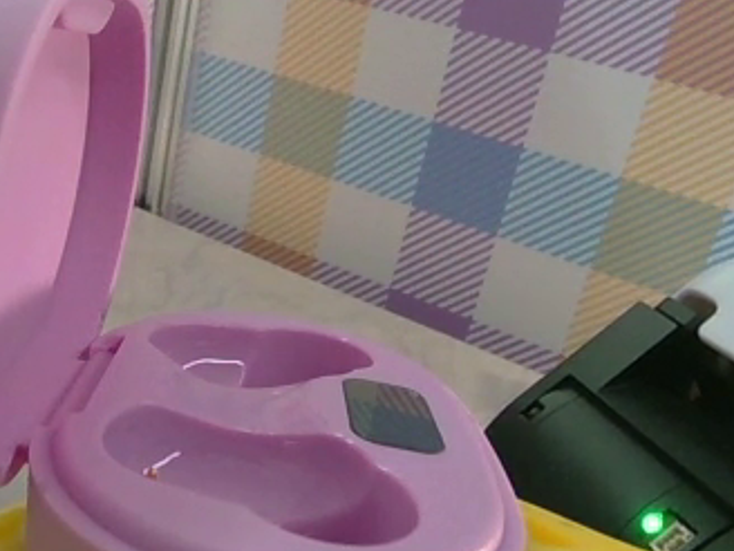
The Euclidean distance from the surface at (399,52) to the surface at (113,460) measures 0.80m.
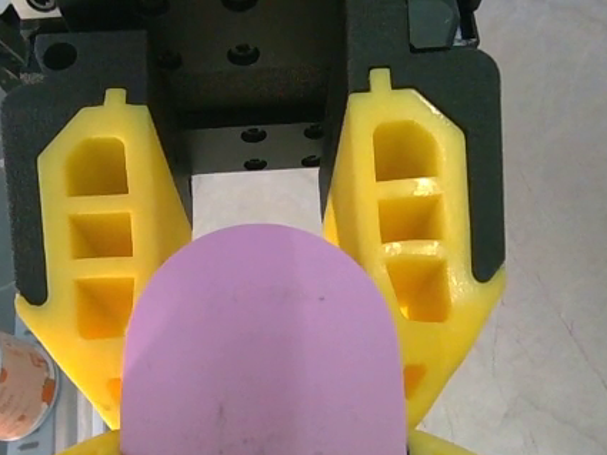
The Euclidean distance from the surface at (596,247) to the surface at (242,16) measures 0.32m.
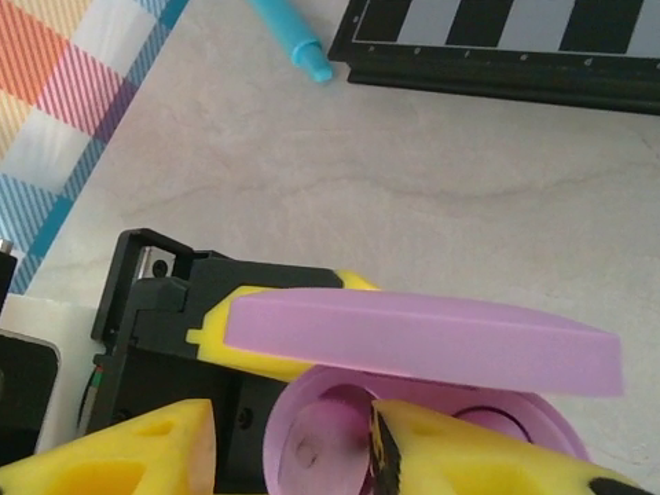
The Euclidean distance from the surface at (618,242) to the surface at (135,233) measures 0.31m.
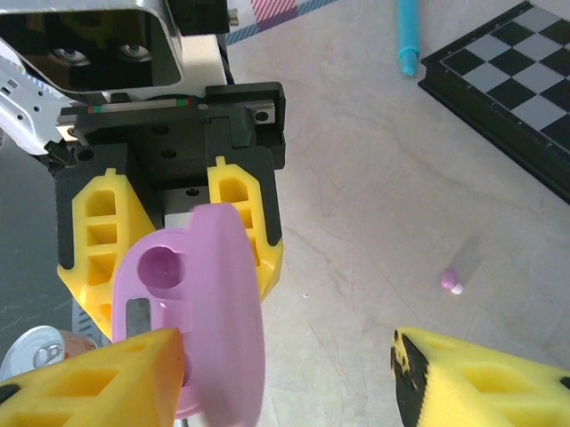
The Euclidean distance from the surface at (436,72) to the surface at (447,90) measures 0.03m.
